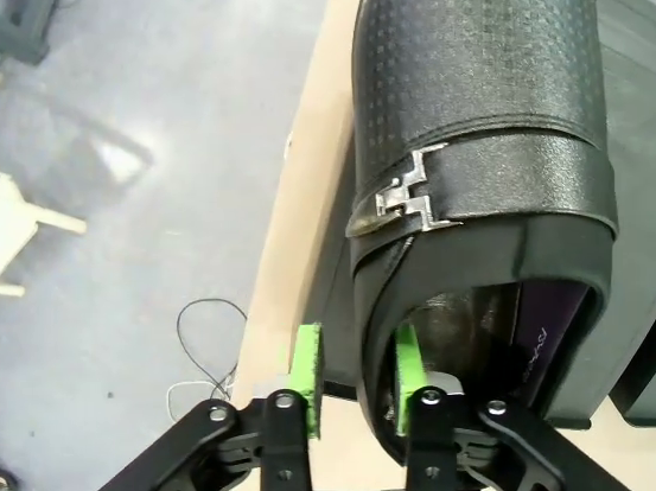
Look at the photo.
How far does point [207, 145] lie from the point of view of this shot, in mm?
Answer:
1057 mm
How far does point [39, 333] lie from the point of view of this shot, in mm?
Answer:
1167 mm
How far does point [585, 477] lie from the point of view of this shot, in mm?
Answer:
70 mm
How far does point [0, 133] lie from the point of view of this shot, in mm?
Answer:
1038 mm
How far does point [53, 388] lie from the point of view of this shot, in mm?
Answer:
1202 mm
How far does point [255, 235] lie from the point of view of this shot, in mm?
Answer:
1098 mm
